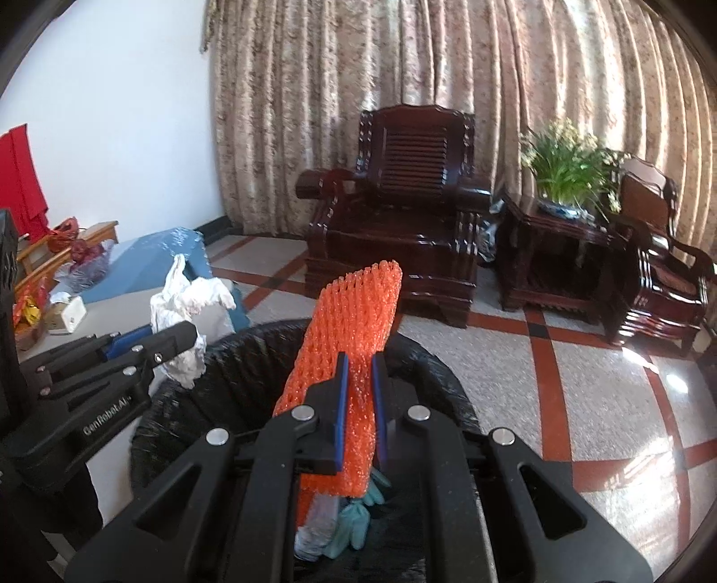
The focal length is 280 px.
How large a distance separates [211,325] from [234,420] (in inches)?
7.70

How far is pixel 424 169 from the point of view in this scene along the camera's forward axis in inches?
56.53

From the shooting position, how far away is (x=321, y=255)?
1249mm

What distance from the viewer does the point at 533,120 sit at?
1180 millimetres

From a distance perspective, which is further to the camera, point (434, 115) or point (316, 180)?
point (434, 115)

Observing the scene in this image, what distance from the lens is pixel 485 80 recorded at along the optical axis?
1170 mm

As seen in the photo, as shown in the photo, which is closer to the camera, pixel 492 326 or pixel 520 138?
pixel 492 326

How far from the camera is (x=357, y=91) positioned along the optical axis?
1.465 meters

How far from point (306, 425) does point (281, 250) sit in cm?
198.6

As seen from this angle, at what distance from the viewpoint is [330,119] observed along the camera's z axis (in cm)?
161.0

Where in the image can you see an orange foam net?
(353, 323)

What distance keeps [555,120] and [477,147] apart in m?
0.585

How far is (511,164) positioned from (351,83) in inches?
45.92

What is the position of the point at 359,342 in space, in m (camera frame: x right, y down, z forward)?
(0.000, 0.023, 0.130)

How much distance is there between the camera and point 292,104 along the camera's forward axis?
1636mm

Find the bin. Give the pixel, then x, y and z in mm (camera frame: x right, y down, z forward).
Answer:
(188, 395), at (-199, 117, 258)

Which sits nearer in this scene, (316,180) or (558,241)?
(316,180)

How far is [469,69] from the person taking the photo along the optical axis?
3.719ft

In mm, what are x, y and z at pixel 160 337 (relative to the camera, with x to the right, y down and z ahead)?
(-109, 23, 121)
